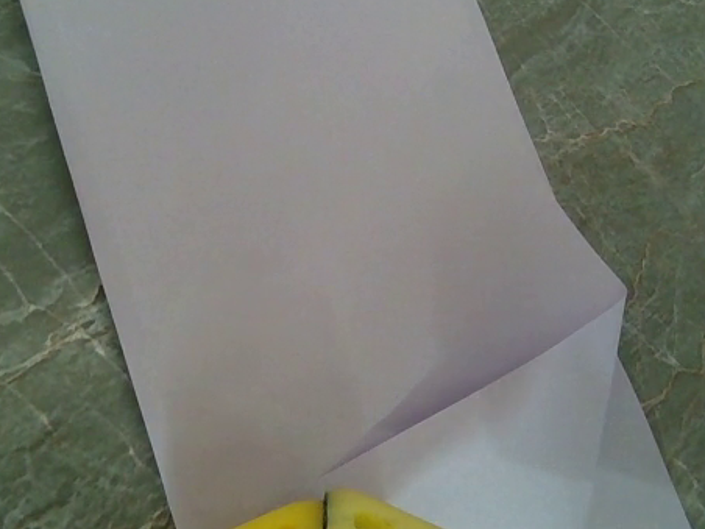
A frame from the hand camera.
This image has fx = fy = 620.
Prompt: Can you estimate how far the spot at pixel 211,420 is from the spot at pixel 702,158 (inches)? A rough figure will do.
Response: 6

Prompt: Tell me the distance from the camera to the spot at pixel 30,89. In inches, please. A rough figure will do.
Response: 4

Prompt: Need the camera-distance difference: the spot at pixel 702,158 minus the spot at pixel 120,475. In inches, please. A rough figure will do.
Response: 3

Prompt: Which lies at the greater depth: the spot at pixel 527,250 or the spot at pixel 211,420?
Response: spot at pixel 527,250

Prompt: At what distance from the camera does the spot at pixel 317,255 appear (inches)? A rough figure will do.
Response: 4

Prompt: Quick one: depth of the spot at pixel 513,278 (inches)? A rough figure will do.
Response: 5

